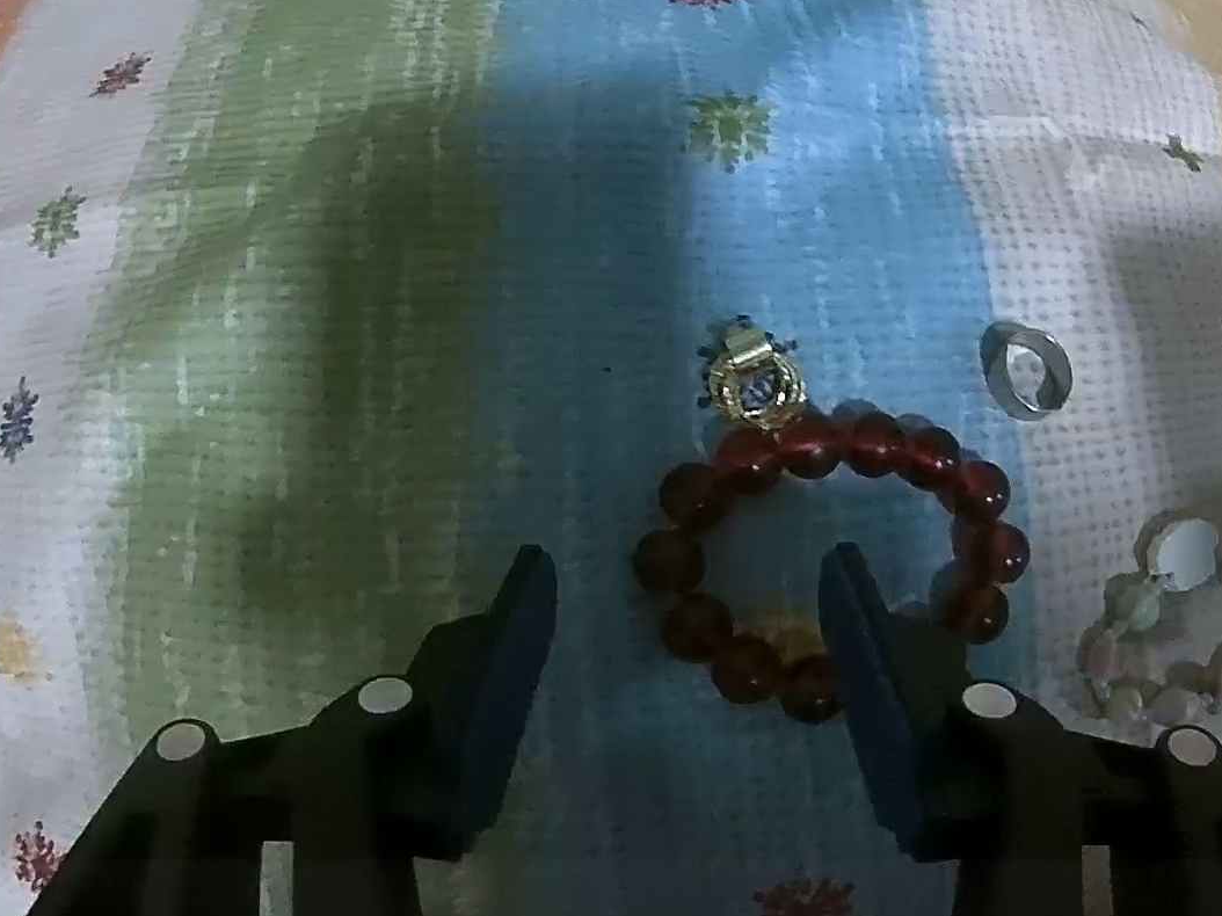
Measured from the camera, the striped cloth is 6.0 inches away.
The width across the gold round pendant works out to 0.8 inches.
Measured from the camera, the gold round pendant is 5.7 inches away.
